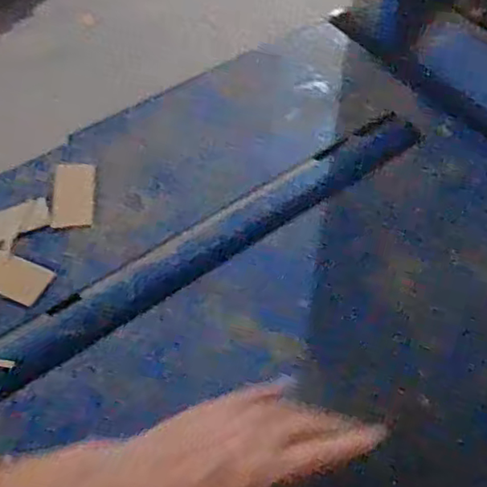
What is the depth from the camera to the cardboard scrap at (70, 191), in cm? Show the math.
Edge pixels: (75, 163), (71, 227)
Physical span across the line of sight ≈ 6.3 cm
Span in pixels = sqrt((75 - 71)^2 + (227 - 163)^2) = 64 px
Focal length ≈ 610 px
Distance = focal length * physical span / span in pixels = 610 * 6.3 / 64 = 60.0 cm
